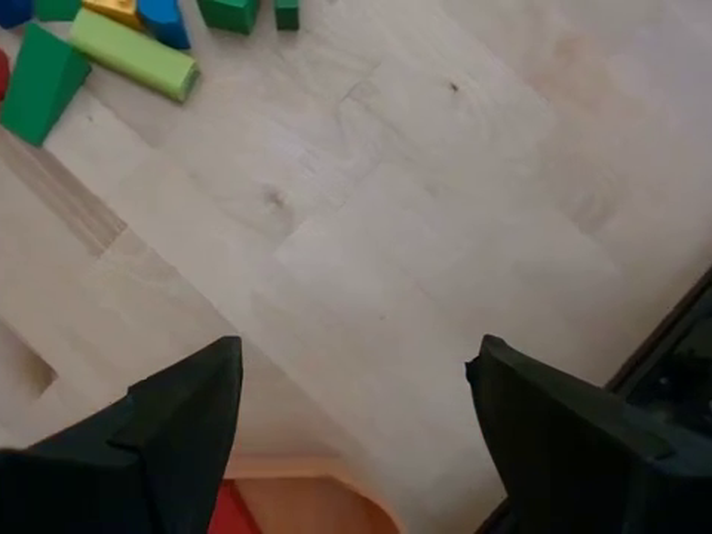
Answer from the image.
What's the camera's distance to the long green block at [51, 71]?
Answer:
0.279 m.
Can u tell how long the long green block at [51, 71] is
Answer:
0.063 m.
i need the depth for the long blue block at [169, 21]
Answer:
0.269 m.
